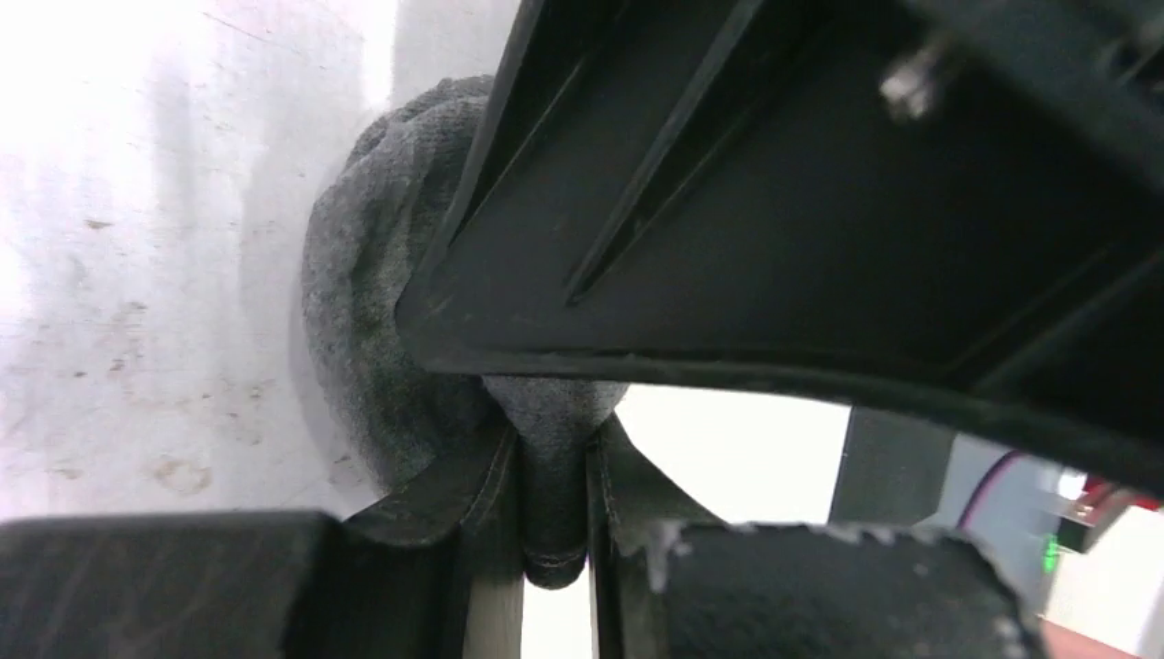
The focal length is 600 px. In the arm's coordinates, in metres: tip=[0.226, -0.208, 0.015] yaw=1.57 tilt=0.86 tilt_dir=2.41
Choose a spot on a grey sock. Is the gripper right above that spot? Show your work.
Grey sock: pixel (376, 343)
Spot straight below the gripper: (536, 392)
Offset right in the image ≈ -0.041 m
Offset up in the image ≈ 0.022 m
Image right, in the arm's axes = (cos(yaw), sin(yaw)) = (cos(1.57), sin(1.57)) = (0.001, 1.000)
Image up, in the arm's axes = (-sin(yaw), cos(yaw)) = (-1.000, 0.001)
Move = offset right * image right + offset up * image up = -0.041 * (0.001, 1.000) + 0.022 * (-1.000, 0.001) = (-0.022, -0.041) m
Target = tip + move = (0.226, -0.208) + (-0.022, -0.041) = (0.204, -0.249) m
Length of the move = sqrt((-0.022)^2 + (-0.041)^2) = 0.047 m
Lined up (within 0.02 m)? 0.047 >= 0.02, so no
